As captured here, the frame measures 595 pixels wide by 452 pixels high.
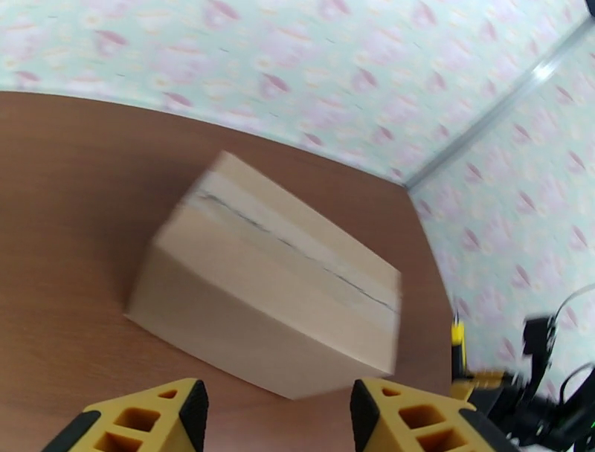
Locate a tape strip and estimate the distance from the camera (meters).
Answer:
[291, 242], 0.269 meters

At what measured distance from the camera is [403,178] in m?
0.911

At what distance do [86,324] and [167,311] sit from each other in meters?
0.115

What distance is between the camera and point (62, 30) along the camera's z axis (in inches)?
12.33

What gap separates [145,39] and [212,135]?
0.724ft

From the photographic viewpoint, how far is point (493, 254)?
26.93 inches

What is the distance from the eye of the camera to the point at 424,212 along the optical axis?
88.8 cm

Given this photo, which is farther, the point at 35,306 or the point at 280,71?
the point at 280,71

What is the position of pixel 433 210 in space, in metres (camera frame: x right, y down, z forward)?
(0.457, -0.071, 0.861)

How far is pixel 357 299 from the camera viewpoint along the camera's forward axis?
0.279m

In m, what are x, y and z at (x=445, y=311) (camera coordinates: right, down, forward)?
(0.403, 0.190, 0.675)

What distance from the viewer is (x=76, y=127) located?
1.260ft

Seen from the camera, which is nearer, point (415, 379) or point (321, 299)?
point (321, 299)

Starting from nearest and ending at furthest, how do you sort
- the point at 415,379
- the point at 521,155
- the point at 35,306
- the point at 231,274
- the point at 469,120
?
the point at 231,274 → the point at 35,306 → the point at 415,379 → the point at 521,155 → the point at 469,120

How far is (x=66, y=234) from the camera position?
1.022 feet

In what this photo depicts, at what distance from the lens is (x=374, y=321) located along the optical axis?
0.276 meters

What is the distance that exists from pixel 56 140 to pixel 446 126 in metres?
0.879

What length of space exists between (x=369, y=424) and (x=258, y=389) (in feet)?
1.038
